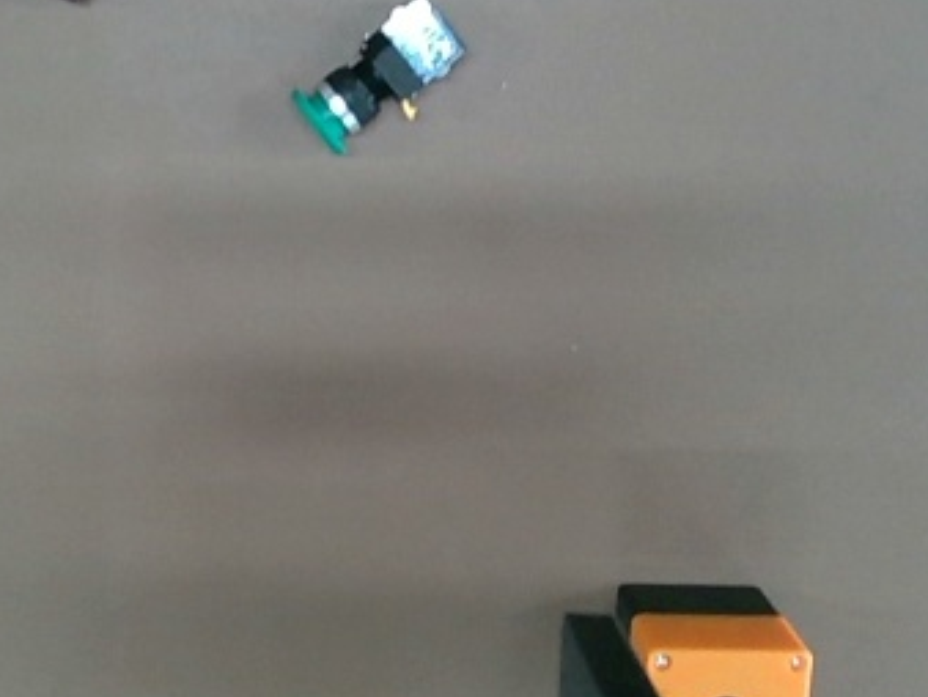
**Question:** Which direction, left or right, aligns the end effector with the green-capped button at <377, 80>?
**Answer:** Right.

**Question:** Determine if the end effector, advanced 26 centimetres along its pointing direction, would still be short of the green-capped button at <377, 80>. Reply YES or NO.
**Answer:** YES.

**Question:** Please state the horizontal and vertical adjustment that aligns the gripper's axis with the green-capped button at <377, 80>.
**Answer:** Right by 3.7 centimetres and up by 9.8 centimetres.

